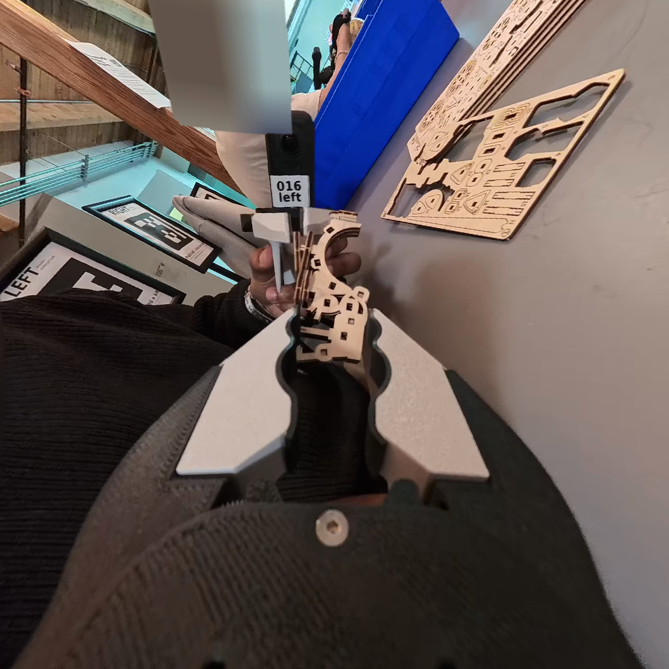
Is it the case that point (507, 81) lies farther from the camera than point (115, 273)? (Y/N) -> N.
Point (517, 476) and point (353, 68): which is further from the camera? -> Point (353, 68).
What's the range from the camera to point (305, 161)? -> 268 millimeters.
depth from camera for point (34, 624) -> 140 millimeters.
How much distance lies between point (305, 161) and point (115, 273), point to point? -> 654 millimeters.
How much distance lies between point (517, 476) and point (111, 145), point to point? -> 6517 millimeters.
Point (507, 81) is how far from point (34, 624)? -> 453 millimeters.
